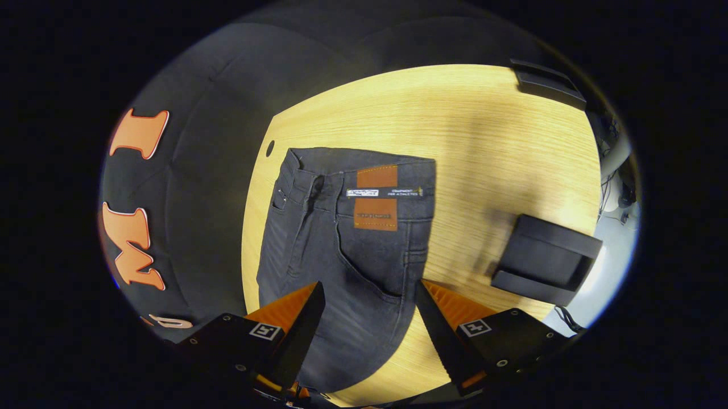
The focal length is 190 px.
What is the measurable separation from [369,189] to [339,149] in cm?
9.6

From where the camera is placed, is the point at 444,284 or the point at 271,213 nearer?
the point at 444,284

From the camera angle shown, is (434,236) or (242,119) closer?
(434,236)

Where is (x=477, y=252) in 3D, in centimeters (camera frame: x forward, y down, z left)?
(11.7, 3.8, -8.6)

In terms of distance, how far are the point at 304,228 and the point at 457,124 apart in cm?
23.5

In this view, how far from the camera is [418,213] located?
0.145 meters

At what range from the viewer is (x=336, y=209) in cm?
20.3

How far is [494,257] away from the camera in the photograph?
0.352ft

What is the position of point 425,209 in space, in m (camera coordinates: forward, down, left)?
(0.143, 0.001, -0.050)

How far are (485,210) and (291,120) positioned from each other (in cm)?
45.4

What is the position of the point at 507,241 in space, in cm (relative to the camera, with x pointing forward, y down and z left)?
(10.2, 2.7, -10.5)

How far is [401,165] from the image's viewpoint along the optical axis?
159 millimetres

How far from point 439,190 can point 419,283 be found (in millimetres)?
90

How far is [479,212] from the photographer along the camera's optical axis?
0.121 meters

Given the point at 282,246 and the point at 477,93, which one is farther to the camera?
the point at 282,246

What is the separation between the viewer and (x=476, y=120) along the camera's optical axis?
0.408 feet

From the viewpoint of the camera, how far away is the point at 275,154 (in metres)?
0.399

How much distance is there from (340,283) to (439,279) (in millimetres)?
107

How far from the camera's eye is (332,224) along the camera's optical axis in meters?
0.205

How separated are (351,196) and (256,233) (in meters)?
0.387

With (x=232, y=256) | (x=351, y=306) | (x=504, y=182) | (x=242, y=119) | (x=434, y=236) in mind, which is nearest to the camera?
(x=504, y=182)

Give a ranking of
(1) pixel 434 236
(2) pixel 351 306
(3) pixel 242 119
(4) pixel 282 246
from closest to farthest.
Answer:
(1) pixel 434 236 → (2) pixel 351 306 → (4) pixel 282 246 → (3) pixel 242 119

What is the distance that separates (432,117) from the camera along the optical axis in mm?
154
